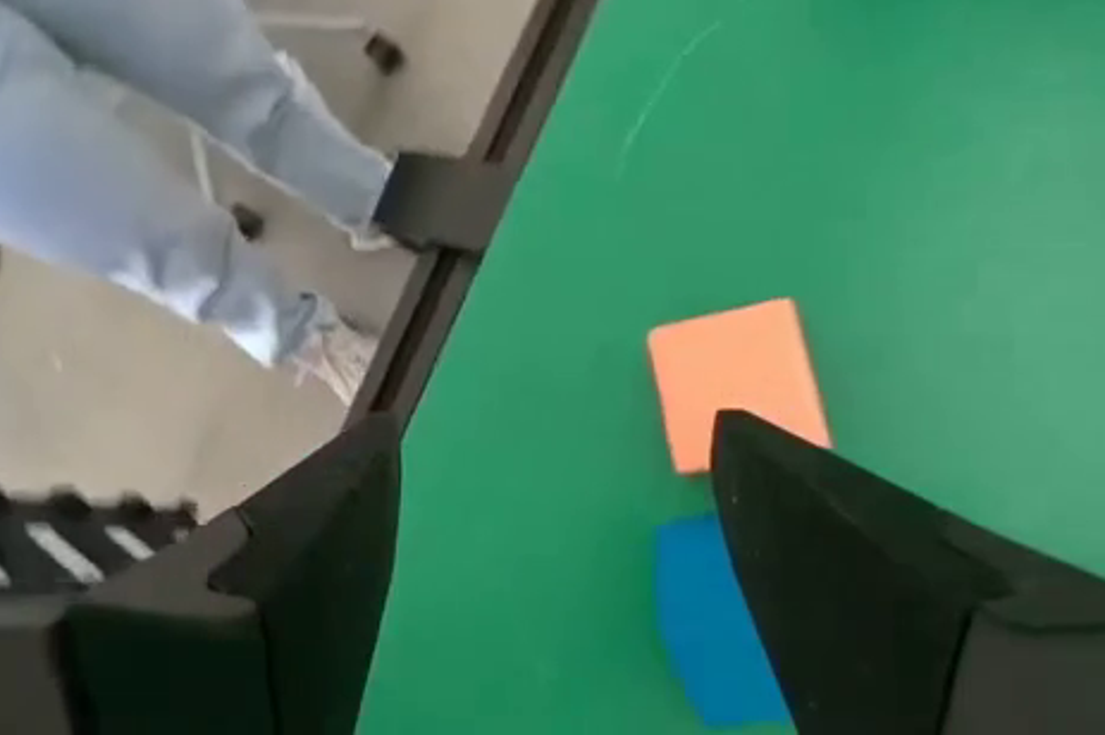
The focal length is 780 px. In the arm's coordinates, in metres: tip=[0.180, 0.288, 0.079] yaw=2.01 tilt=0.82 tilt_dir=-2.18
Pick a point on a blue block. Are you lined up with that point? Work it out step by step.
Blue block: pixel (710, 588)
Spot straight below the gripper: (684, 491)
Gap right in the picture ≈ 0.007 m
Gap up in the picture ≈ -0.021 m
Picture right, in the arm's axes = (cos(yaw), sin(yaw)) = (cos(2.01), sin(2.01)) = (-0.425, 0.905)
Picture up, in the arm's axes = (-sin(yaw), cos(yaw)) = (-0.905, -0.425)
Move = gap right × picture right + gap up × picture up = 0.007 × (-0.425, 0.905) + (-0.021) × (-0.905, -0.425) = (0.016, 0.015) m
New position = tip + move = (0.180, 0.288) + (0.016, 0.015) = (0.196, 0.303) m
Distance to move = √(0.016² + 0.015²) = 0.022 m
Lined up (within 0.02 m)? 0.022 ≥ 0.02, so no
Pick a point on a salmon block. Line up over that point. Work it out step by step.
Salmon block: pixel (738, 383)
Spot straight below the gripper: (684, 491)
Gap right in the picture ≈ 0.016 m
Gap up in the picture ≈ 0.019 m
Picture right, in the arm's axes = (cos(yaw), sin(yaw)) = (cos(2.01), sin(2.01)) = (-0.425, 0.905)
Picture up, in the arm's axes = (-sin(yaw), cos(yaw)) = (-0.905, -0.425)
Move = gap right × picture right + gap up × picture up = 0.016 × (-0.425, 0.905) + 0.019 × (-0.905, -0.425) = (-0.024, 0.006) m
New position = tip + move = (0.180, 0.288) + (-0.024, 0.006) = (0.156, 0.294) m
Distance to move = √((-0.024)² + 0.006²) = 0.025 m
Lined up already (within 0.02 m)? 0.025 ≥ 0.02, so no
